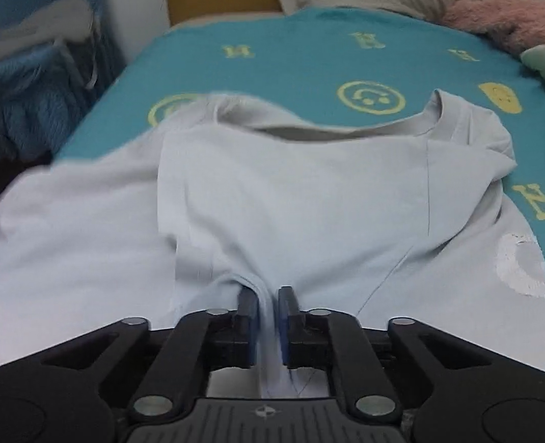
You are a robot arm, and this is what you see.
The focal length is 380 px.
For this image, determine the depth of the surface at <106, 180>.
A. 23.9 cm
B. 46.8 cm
A
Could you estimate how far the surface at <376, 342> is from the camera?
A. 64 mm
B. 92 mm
B
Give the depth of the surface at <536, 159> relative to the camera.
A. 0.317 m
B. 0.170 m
A
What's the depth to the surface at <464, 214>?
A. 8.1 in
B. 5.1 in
A
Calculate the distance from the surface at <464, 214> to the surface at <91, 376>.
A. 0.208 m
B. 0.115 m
A
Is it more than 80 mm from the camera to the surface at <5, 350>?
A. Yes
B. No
A
